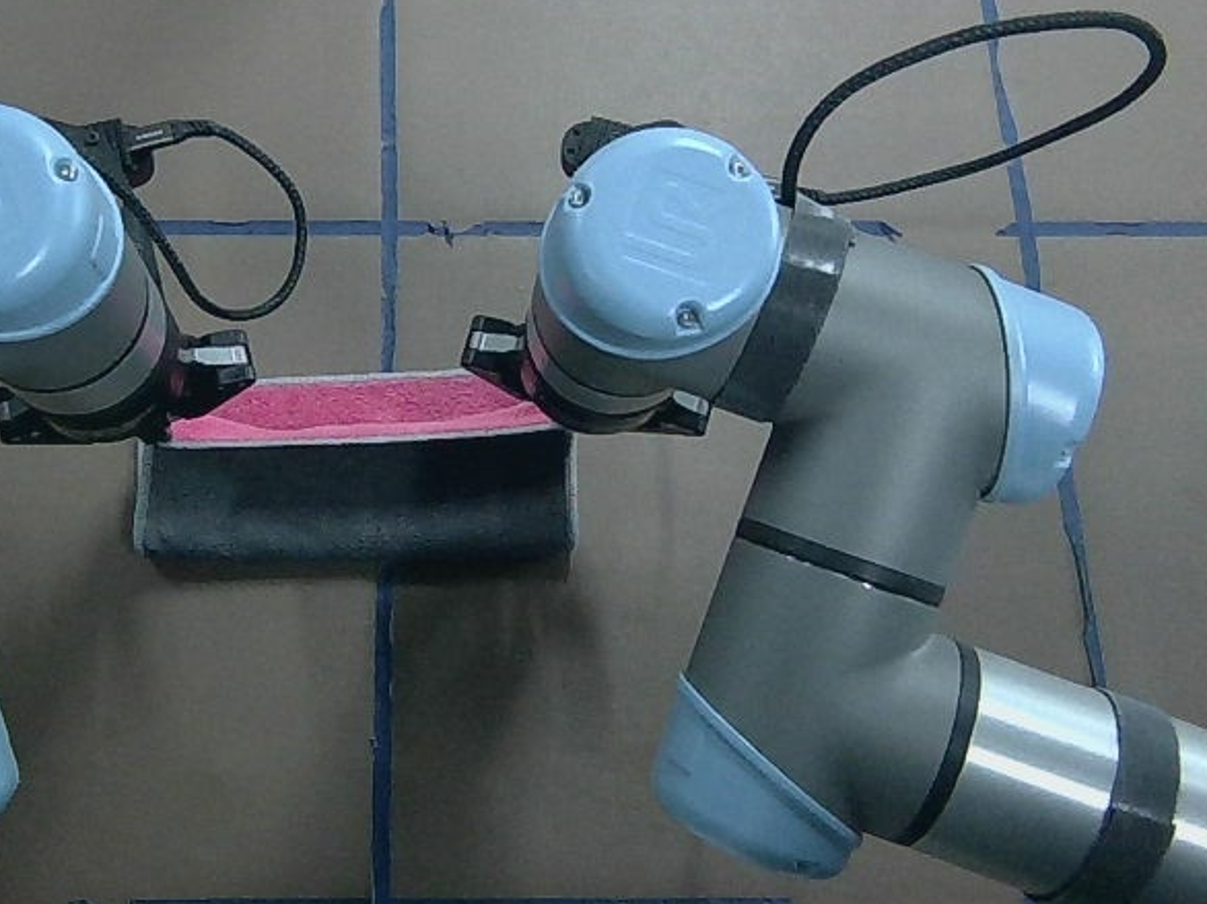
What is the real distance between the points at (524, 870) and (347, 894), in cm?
9.5
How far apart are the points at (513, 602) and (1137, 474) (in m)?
0.376
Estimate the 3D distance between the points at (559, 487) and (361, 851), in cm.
22.6
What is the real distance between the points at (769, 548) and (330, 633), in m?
0.360
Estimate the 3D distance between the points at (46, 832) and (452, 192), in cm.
44.4
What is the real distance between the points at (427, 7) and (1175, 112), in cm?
49.0
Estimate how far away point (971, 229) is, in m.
0.898
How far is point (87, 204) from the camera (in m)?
0.471
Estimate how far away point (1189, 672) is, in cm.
80.0
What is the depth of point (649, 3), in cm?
96.0
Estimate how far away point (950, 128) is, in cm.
93.0
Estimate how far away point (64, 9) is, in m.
0.950
